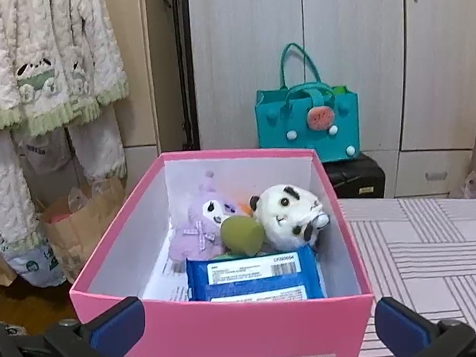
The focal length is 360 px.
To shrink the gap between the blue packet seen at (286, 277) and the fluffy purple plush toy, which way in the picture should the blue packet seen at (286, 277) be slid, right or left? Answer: left
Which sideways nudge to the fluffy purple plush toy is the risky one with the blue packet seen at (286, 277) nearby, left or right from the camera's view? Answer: right
